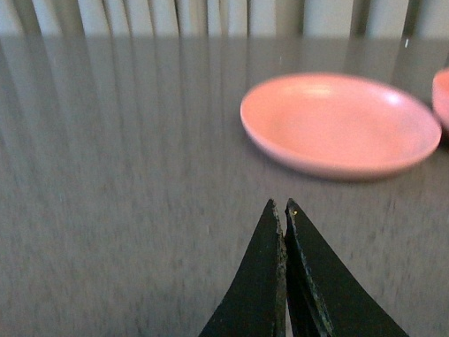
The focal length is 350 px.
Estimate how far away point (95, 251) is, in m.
0.235
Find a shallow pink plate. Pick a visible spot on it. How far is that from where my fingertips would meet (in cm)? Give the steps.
Where the fingertips would meet: pixel (272, 204), depth ≈ 10.2 cm
Shallow pink plate: pixel (341, 126), depth ≈ 37.4 cm
Forward = object depth − fingertip depth = 37.4 − 10.2 = 27.2 cm
Right of the fingertips ≈ 9.7 cm
Down from the fingertips ≈ -2.4 cm
Straight-line distance = √(forward² + right² + down²) = √(27.2² + 9.7² + (-2.4)²) = 29.0 cm
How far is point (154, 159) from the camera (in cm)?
32.9
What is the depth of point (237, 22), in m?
0.698
